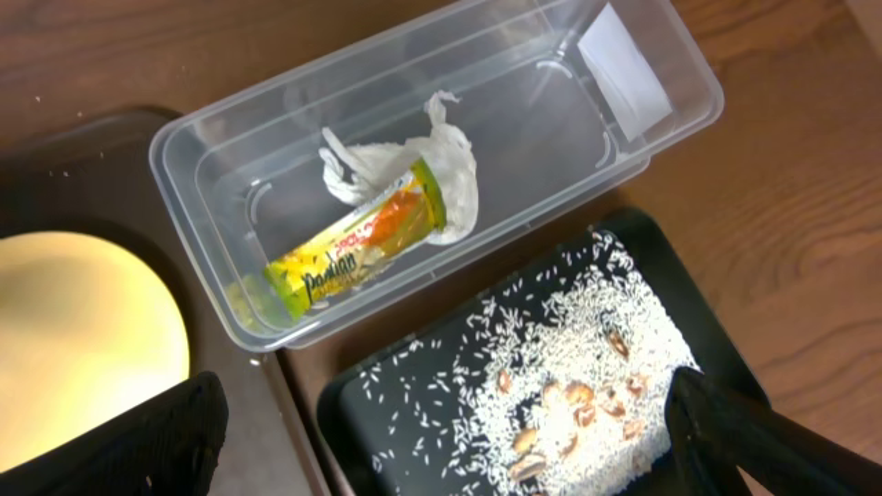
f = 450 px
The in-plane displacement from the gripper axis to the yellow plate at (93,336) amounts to 23.8 cm left and 11.2 cm down.
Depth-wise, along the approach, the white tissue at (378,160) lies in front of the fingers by 24.3 cm.
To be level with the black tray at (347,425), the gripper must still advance 16.2 cm.
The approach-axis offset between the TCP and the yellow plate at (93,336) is 17.8 cm.
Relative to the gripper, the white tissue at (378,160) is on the left.
